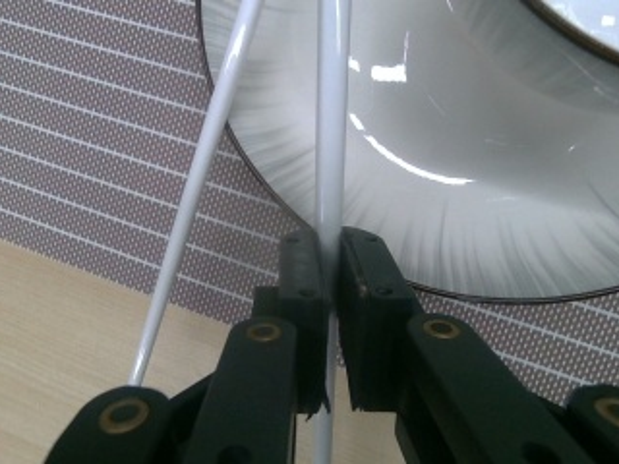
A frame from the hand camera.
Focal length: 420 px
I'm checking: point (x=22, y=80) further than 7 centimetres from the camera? yep
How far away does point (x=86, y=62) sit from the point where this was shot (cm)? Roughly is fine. Estimated at 16 centimetres.
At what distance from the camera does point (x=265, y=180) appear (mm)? Around 126 millimetres.
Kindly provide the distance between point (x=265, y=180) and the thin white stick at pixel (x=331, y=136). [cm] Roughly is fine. They're about 4 centimetres apart.
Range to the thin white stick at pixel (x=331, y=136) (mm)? I'd say 89 millimetres.
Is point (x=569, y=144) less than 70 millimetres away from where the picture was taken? nope
